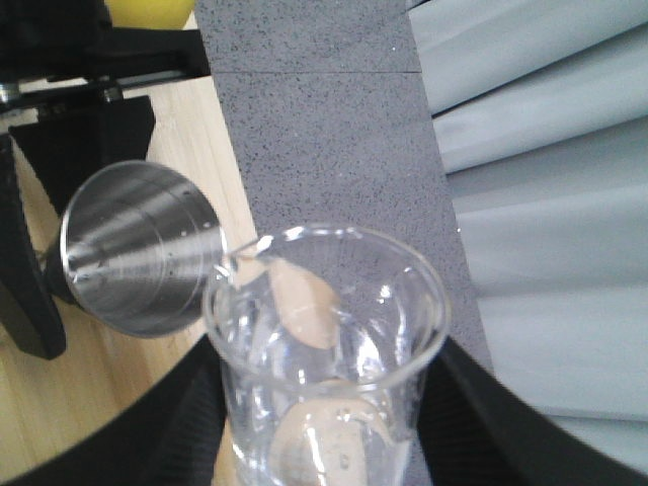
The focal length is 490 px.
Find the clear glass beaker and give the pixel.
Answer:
[324, 333]

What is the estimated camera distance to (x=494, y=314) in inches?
23.57

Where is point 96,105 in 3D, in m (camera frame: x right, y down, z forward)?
(-0.068, -0.037, 0.148)

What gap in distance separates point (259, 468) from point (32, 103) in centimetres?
12.6

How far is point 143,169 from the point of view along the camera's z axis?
13.5cm

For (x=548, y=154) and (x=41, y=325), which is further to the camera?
(x=548, y=154)

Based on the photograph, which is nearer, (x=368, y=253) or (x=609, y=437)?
(x=368, y=253)

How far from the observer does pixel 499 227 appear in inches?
21.55

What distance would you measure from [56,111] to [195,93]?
158mm

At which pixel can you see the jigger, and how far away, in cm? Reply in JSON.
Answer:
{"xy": [137, 249], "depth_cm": 15.1}

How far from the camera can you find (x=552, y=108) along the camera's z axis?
1.605ft

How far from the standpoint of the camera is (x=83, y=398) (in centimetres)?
23.8

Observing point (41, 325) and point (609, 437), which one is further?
point (609, 437)

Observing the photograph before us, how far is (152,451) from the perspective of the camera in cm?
7.0

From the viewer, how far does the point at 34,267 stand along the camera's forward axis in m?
0.14

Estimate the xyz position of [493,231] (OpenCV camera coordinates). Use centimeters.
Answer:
(18.5, -0.1, 55.4)

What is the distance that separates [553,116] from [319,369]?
1.435ft

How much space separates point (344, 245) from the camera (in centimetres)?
12.3

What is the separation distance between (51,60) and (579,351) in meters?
0.55
